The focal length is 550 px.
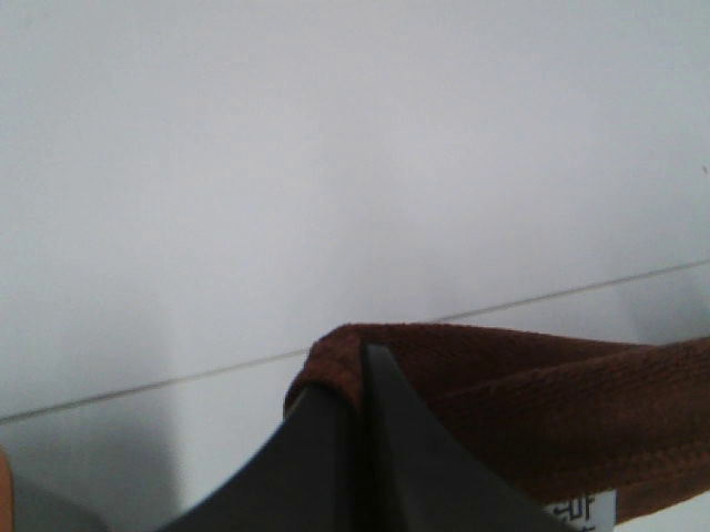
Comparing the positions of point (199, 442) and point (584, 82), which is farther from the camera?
point (584, 82)

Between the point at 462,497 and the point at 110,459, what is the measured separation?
435 millimetres

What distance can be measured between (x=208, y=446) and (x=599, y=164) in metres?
0.47

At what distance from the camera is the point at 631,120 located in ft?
2.03

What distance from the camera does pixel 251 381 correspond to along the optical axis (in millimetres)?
459

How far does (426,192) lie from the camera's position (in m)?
0.57

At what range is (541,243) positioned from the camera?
1.742 feet

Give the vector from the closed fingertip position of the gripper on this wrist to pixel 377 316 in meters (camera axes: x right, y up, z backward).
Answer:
(0.022, -0.036, -0.370)

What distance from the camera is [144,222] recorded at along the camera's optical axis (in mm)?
548

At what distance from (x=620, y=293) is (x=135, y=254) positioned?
1.487 feet

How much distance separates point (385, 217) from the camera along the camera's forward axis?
0.55 metres

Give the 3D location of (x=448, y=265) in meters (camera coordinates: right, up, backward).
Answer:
(0.091, -0.023, -0.519)

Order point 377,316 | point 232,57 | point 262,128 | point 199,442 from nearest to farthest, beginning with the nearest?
point 199,442 < point 377,316 < point 262,128 < point 232,57

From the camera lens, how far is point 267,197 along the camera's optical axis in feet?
1.85

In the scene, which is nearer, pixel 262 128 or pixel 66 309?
pixel 66 309

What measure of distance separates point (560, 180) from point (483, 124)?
107 mm

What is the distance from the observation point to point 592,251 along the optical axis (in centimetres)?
52.6

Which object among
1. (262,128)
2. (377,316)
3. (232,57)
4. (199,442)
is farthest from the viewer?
(232,57)

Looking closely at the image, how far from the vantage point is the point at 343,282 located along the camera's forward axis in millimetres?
509

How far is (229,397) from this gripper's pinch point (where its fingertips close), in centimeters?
36.0

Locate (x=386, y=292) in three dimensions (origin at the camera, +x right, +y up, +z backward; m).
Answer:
(0.031, -0.047, -0.503)

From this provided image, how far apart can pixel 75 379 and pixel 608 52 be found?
683mm

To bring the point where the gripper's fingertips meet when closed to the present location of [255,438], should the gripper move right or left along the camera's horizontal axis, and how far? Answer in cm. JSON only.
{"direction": "left", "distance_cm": 7.7}

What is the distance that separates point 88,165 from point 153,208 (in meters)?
0.10

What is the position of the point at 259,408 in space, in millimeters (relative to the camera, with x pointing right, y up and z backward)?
(-76, -136, -447)

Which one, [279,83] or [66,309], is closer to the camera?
[66,309]

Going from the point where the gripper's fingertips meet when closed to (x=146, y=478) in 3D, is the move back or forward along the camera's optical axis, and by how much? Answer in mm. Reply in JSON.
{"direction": "forward", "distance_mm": 298}
